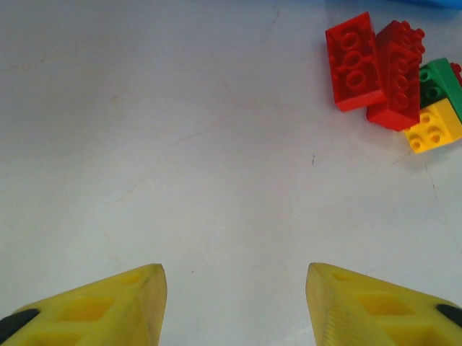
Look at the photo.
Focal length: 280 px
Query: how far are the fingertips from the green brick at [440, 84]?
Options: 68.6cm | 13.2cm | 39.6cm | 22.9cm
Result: 22.9cm
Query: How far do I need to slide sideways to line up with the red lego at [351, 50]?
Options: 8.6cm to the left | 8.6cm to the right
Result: 8.6cm to the right
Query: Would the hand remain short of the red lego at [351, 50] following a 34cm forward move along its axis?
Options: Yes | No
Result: No
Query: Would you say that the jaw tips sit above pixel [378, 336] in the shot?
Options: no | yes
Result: yes
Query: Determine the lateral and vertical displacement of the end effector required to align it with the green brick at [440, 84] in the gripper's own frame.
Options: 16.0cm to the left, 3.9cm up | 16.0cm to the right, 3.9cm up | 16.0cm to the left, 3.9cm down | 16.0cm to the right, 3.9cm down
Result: 16.0cm to the right, 3.9cm up
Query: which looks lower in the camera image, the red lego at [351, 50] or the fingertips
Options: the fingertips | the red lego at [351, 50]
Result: the fingertips
